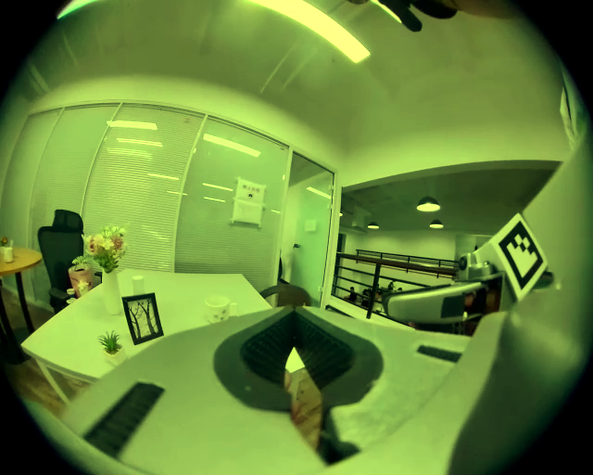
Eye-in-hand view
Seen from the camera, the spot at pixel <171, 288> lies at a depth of 0.7m.
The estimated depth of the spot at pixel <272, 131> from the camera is 1.5m.
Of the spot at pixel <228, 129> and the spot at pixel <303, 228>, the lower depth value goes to the spot at pixel <228, 129>.
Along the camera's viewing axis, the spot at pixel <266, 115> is 1.5m out.
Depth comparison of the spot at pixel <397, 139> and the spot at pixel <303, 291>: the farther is the spot at pixel <397, 139>.
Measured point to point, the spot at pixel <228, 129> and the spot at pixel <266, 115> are 0.6m apart.
